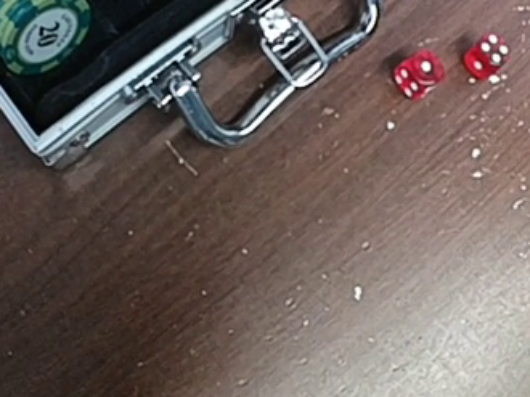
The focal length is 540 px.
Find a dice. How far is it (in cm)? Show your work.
Position in the image: (419, 71)
Edges: (401, 89), (436, 58)
Span in pixels = sqrt((436 - 401)**2 + (89 - 58)**2) = 47 px
Actual span ~ 2.0 cm
Depth = focal length * actual span / span in pixels = 540 * 2.0 / 47 = 23.0 cm
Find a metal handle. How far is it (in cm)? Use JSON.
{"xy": [297, 74], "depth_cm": 21.5}
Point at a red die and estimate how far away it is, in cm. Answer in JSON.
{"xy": [487, 55], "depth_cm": 22.7}
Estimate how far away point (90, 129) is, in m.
0.19
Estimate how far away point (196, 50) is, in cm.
19.8
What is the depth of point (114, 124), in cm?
20.8
